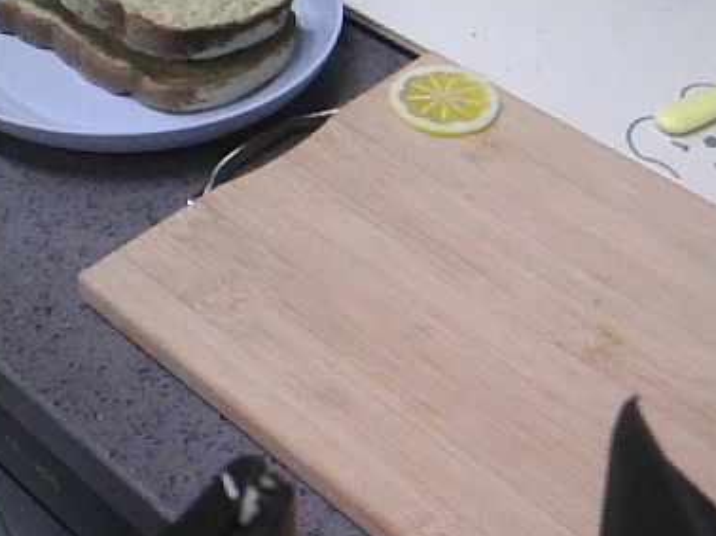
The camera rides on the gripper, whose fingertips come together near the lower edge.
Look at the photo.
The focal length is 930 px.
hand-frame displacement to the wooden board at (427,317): 4 mm to the left, 87 mm down, 259 mm forward
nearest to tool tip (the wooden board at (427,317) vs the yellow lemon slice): The wooden board
